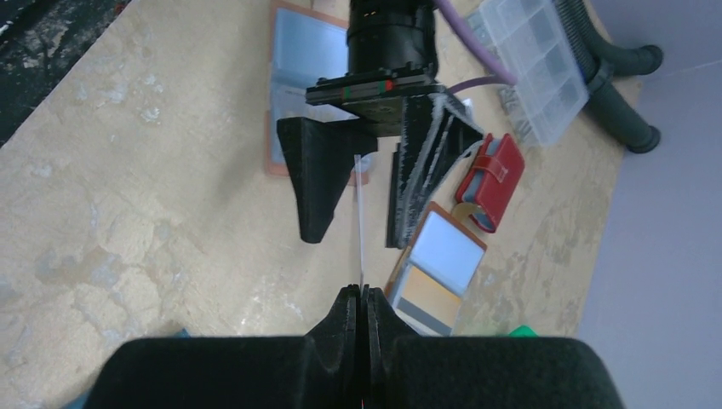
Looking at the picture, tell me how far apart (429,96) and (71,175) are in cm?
24.2

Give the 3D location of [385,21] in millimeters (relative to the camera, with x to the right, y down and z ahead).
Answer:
(11, -115, 226)

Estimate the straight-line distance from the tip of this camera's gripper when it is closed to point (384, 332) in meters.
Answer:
0.06

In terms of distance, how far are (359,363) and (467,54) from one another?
1.606ft

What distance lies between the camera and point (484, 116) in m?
0.48

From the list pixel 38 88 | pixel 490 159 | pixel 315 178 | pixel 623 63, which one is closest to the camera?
pixel 315 178

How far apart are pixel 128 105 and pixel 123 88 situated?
1.2 cm

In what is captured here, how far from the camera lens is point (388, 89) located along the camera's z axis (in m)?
0.20

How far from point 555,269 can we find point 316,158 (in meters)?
0.48

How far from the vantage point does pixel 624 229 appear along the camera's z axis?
2.061 ft

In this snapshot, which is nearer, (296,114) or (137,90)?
(137,90)

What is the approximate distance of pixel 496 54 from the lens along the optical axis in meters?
0.45

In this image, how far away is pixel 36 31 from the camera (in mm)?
241

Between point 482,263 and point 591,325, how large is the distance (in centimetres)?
27.0

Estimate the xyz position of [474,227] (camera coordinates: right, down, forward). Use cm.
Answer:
(13.3, 2.3, 46.2)

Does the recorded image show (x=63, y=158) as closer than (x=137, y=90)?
Yes

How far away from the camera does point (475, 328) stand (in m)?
0.46

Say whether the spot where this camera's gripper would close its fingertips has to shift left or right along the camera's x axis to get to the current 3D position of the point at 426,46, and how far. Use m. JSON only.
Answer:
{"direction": "right", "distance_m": 0.039}

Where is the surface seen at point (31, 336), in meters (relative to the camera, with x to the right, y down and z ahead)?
(-0.216, 0.082, 0.235)

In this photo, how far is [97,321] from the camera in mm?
253

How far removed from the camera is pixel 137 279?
267 mm

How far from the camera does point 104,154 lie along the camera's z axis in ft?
0.84

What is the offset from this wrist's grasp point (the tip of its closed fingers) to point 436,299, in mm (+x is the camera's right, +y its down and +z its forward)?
(77, 72, 255)

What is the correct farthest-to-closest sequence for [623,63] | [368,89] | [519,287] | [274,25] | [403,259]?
[623,63] → [519,287] → [403,259] → [274,25] → [368,89]

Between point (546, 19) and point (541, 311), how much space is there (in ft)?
1.34

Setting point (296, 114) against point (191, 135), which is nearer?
point (191, 135)

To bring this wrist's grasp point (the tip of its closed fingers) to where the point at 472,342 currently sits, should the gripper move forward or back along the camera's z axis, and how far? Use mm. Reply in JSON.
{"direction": "back", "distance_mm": 115}
